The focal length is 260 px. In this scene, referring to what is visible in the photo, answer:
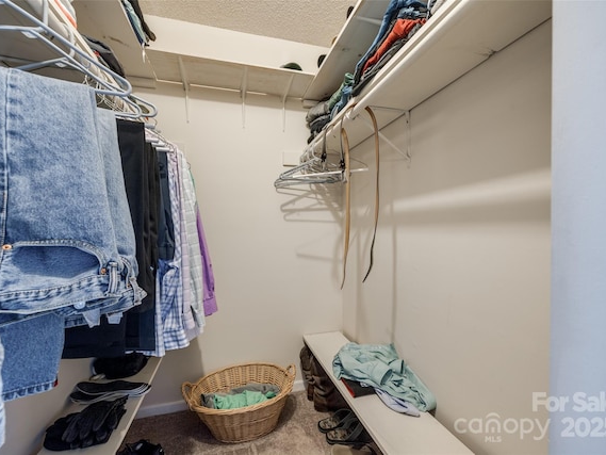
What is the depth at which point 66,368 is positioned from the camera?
1150mm

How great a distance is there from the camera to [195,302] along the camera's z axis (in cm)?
113

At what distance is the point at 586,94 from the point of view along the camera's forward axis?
1.25 ft

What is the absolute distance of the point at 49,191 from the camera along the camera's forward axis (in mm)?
407

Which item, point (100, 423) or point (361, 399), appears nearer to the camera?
point (100, 423)

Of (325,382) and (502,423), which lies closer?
(502,423)

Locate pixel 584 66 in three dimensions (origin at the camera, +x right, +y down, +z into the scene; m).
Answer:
(0.41, -0.23, 0.38)

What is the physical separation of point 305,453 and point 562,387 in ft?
4.38

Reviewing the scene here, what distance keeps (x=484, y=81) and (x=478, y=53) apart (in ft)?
0.31

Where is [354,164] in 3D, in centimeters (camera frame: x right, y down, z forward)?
(36, -44, 185)

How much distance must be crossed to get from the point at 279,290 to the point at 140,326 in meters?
1.04

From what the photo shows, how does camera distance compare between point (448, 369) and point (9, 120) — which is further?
point (448, 369)

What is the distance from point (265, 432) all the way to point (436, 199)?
149 centimetres

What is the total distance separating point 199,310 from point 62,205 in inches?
32.8

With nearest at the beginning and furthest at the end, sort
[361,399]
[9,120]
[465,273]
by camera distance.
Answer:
[9,120] → [465,273] → [361,399]

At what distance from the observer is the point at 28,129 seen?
0.40 m

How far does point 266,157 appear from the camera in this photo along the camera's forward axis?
1.83 meters

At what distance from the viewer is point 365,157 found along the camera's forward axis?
1657 mm

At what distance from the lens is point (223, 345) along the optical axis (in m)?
1.75

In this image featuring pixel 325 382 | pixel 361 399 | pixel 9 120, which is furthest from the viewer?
pixel 325 382

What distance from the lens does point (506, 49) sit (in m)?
0.79

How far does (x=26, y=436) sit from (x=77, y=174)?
1.11 metres

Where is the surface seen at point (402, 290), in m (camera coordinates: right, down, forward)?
(0.49, 0.31, 1.30)
